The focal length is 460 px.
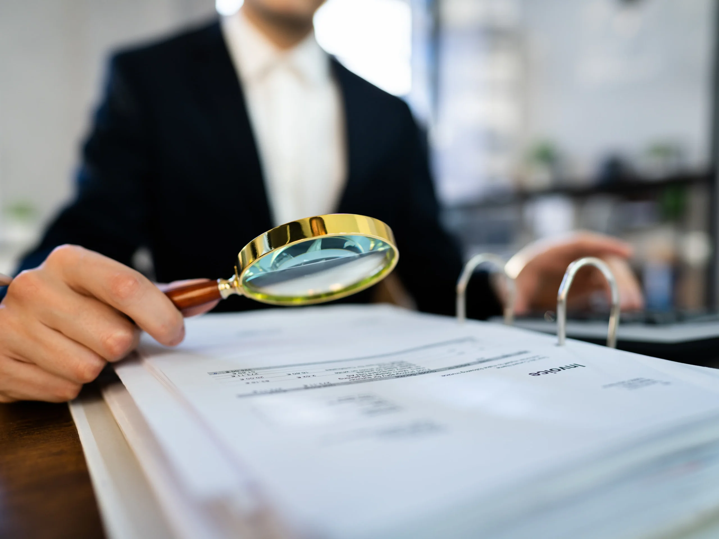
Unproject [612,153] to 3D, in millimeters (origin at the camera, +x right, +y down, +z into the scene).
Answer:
(1302, -596, 2387)

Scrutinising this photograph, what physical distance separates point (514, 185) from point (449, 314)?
2.28m

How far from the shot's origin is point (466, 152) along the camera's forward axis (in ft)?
10.5

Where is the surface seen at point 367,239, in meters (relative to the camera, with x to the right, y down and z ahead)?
(0.01, -0.02, 0.35)

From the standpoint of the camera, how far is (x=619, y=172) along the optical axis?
2326 millimetres

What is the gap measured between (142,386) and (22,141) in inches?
127

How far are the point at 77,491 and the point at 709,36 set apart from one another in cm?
255

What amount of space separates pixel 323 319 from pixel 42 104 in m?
3.11

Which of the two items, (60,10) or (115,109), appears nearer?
(115,109)

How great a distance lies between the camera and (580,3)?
2523mm

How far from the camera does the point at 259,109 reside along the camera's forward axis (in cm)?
116

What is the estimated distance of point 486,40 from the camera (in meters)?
3.05

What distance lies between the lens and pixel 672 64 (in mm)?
2084

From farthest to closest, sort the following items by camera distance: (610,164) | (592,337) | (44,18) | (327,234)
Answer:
(44,18) → (610,164) → (592,337) → (327,234)

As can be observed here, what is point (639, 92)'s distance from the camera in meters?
2.24

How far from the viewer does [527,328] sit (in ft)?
1.49

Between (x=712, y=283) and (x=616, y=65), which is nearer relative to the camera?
(x=712, y=283)

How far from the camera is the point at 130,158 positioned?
93cm

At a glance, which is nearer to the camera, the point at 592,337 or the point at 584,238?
the point at 592,337

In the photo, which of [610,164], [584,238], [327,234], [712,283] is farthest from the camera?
[610,164]

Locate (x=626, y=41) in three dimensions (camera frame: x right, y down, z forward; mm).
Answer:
(1313, -1120, 2281)

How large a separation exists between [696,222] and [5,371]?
2451 mm

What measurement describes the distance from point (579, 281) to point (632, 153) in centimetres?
203
